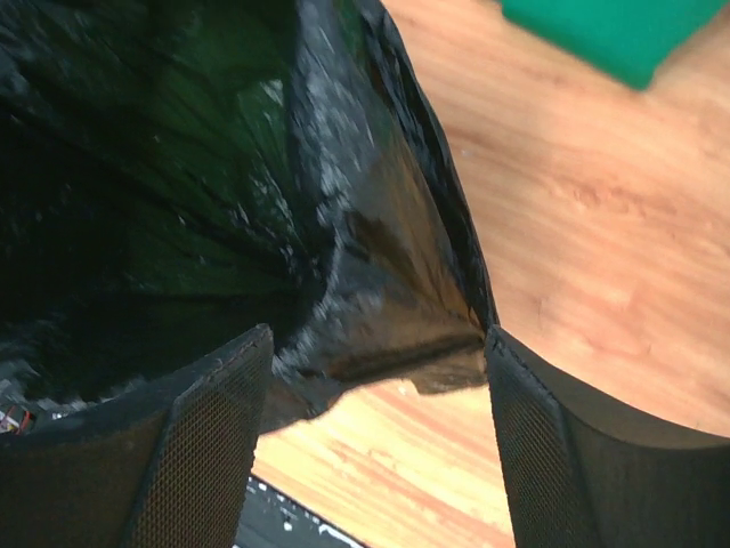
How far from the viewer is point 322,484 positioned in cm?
45.0

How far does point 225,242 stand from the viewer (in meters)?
0.41

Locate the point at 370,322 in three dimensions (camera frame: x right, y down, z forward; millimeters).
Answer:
(2, 19, 188)

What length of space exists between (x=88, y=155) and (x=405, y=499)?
360 mm

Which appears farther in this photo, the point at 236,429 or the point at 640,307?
the point at 640,307

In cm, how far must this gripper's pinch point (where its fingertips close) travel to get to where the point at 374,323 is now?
4.1

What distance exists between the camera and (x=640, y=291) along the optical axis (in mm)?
390

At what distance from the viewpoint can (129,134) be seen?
0.32 m

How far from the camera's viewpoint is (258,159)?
39.9cm

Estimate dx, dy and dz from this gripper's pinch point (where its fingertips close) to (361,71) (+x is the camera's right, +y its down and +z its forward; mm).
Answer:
(-5, -99, 46)

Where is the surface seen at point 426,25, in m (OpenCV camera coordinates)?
(0.057, -0.229, 0.447)

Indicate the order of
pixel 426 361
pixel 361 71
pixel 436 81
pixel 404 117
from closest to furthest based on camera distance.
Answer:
pixel 361 71
pixel 426 361
pixel 404 117
pixel 436 81

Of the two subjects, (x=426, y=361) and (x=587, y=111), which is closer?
(x=426, y=361)

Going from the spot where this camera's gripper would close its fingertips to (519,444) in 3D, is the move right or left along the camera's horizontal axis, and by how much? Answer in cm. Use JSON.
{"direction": "right", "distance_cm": 3.0}

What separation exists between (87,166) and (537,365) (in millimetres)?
306

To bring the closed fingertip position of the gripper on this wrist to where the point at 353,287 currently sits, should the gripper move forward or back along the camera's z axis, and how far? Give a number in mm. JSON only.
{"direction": "forward", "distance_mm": 34}

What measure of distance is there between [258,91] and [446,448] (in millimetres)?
324

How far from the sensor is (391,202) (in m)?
0.19

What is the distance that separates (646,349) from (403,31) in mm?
354

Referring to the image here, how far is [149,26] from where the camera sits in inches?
11.23

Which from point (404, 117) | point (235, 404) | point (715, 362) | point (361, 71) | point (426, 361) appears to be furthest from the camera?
point (715, 362)

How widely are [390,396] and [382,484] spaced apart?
0.08m

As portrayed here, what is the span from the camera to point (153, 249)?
0.36m

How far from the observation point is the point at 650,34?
1.189ft

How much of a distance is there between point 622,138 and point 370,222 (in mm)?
317

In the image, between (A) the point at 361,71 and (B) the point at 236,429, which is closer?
(B) the point at 236,429

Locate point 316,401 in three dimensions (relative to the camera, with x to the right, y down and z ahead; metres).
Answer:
(-0.019, 0.051, 0.198)
